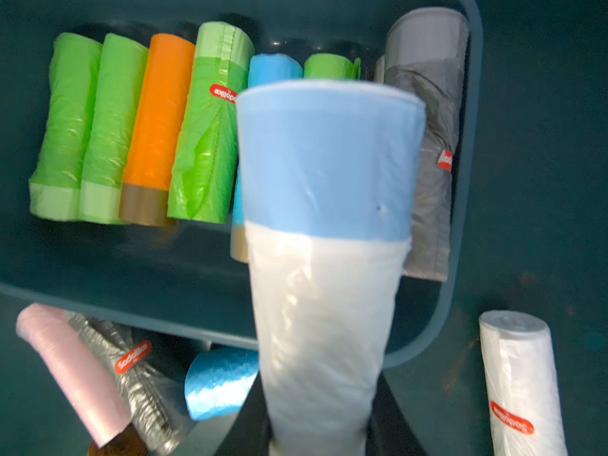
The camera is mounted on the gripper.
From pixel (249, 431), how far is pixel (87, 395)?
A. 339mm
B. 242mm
B.
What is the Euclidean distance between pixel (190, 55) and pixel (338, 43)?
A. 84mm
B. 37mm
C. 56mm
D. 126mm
D.
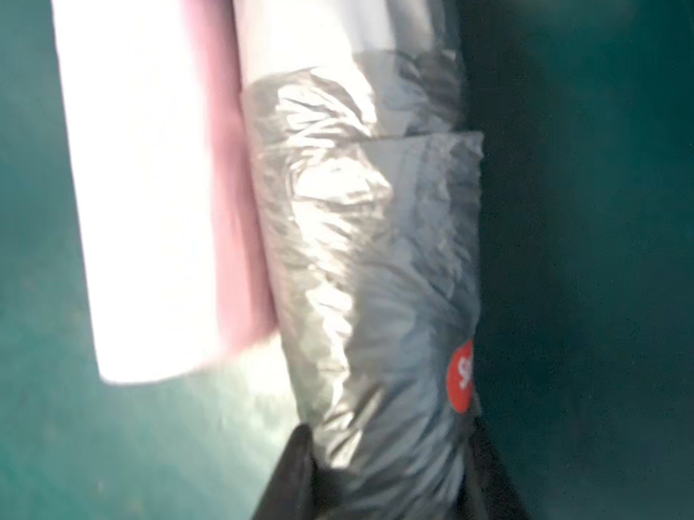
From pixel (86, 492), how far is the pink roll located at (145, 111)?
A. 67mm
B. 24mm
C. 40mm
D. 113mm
D.
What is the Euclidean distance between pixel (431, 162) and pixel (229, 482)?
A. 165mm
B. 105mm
B.
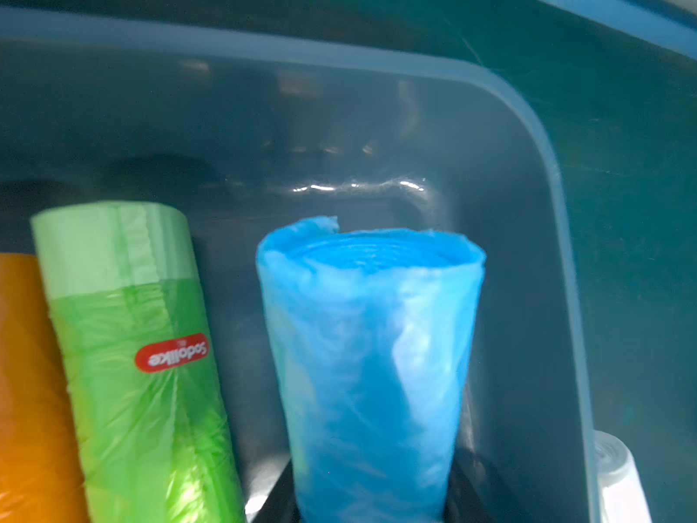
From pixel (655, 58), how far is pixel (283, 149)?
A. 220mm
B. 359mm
B.
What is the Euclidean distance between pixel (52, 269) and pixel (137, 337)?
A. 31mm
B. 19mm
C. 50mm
A.
